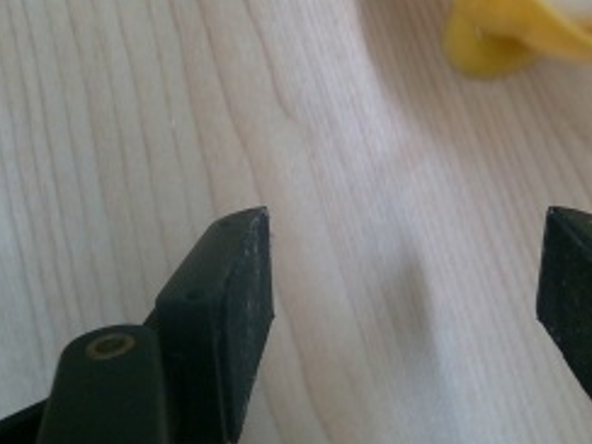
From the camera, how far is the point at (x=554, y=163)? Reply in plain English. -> The point at (x=554, y=163) sits about 0.159 meters away.
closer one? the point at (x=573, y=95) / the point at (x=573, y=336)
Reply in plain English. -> The point at (x=573, y=336), it seems.
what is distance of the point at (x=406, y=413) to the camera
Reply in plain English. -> Roughly 0.150 meters.
